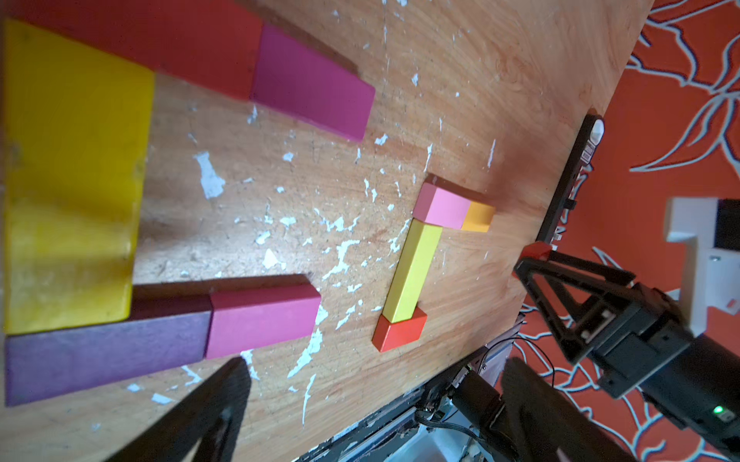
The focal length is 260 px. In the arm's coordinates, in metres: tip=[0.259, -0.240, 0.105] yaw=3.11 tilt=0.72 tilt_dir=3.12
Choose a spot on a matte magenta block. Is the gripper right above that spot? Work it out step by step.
Matte magenta block: at (440, 209)
Where the gripper would land: (278, 262)
Gap right in the picture ~ 0.131 m
Gap up in the picture ~ 0.000 m
Picture right, in the arm's axes = (cos(yaw), sin(yaw)) = (cos(3.11), sin(3.11)) = (-1.000, 0.032)
Picture up, in the arm's axes = (-sin(yaw), cos(yaw)) = (-0.032, -1.000)
Move = gap right * picture right + gap up * picture up = 0.131 * (-1.000, 0.032) + 0.000 * (-0.032, -1.000) = (-0.131, 0.004) m
Goal = tip + move = (0.259, -0.240) + (-0.131, 0.004) = (0.128, -0.236) m
Length of the move = sqrt((-0.131)**2 + 0.004**2) = 0.131 m
Lined up (within 0.02 m)? 0.131 >= 0.02, so no
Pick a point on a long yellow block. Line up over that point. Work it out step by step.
Long yellow block: at (78, 95)
Where the gripper would land: (278, 262)
Gap right in the picture ~ -0.052 m
Gap up in the picture ~ 0.085 m
Picture right, in the arm's axes = (cos(yaw), sin(yaw)) = (cos(3.11), sin(3.11)) = (-1.000, 0.032)
Picture up, in the arm's axes = (-sin(yaw), cos(yaw)) = (-0.032, -1.000)
Move = gap right * picture right + gap up * picture up = -0.052 * (-1.000, 0.032) + 0.085 * (-0.032, -1.000) = (0.049, -0.087) m
Goal = tip + move = (0.259, -0.240) + (0.049, -0.087) = (0.308, -0.327) m
Length of the move = sqrt(0.049**2 + (-0.087)**2) = 0.100 m
Lined up before moving (within 0.02 m)? 0.100 >= 0.02, so no
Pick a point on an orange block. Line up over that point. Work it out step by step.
Orange block: at (397, 334)
Where the gripper would land: (278, 262)
Gap right in the picture ~ 0.087 m
Gap up in the picture ~ -0.108 m
Picture right, in the arm's axes = (cos(yaw), sin(yaw)) = (cos(3.11), sin(3.11)) = (-1.000, 0.032)
Picture up, in the arm's axes = (-sin(yaw), cos(yaw)) = (-0.032, -1.000)
Move = gap right * picture right + gap up * picture up = 0.087 * (-1.000, 0.032) + (-0.108) * (-0.032, -1.000) = (-0.084, 0.111) m
Goal = tip + move = (0.259, -0.240) + (-0.084, 0.111) = (0.175, -0.129) m
Length of the move = sqrt((-0.084)**2 + 0.111**2) = 0.139 m
Lined up before moving (within 0.02 m)? 0.139 >= 0.02, so no
